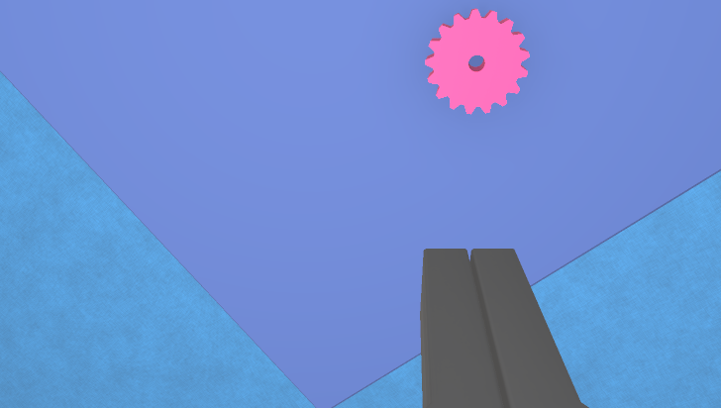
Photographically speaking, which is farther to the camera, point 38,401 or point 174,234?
point 38,401

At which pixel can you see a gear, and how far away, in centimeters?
(482, 76), 27.7 centimeters

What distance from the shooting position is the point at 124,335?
1.196m

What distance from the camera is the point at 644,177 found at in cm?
30.0

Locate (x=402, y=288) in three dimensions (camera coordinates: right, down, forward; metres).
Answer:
(0.025, 0.051, 0.345)

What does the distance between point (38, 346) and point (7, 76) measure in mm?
1086

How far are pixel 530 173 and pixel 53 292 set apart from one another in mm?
1146

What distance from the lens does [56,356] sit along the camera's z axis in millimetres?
1243

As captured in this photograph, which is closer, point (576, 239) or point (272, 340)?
point (576, 239)

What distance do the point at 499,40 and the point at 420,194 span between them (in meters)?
0.095

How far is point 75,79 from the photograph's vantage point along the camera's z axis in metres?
0.333

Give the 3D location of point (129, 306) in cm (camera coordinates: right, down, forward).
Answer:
(-46.1, 20.5, 116.9)

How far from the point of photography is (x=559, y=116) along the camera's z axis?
0.297 metres

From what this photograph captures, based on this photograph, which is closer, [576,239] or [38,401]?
[576,239]

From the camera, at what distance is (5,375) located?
128.5 cm

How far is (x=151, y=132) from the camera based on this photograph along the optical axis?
33.7 centimetres

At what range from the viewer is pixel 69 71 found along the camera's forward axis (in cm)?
33.2

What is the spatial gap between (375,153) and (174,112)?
0.117 m
